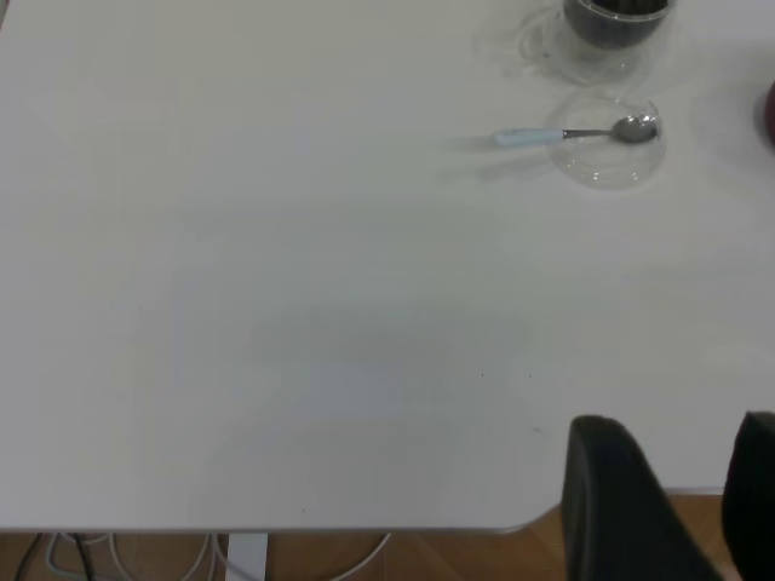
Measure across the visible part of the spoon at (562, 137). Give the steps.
Physical size: about 12.3 cm
Edge pixels: (496, 145), (657, 127)
Size in pixels = sqrt((657 - 496)^2 + (145 - 127)^2) = 162 px
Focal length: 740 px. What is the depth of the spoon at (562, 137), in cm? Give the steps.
Distance from the camera = focal length * physical size / size in pixels = 740 * 12.3 / 162 = 56.2 cm
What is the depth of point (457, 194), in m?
0.543
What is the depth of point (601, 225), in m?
0.534
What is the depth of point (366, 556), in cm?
106.0
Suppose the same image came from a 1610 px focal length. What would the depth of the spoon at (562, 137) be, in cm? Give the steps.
Distance from the camera = focal length * physical size / size in pixels = 1610 * 12.3 / 162 = 122.2 cm
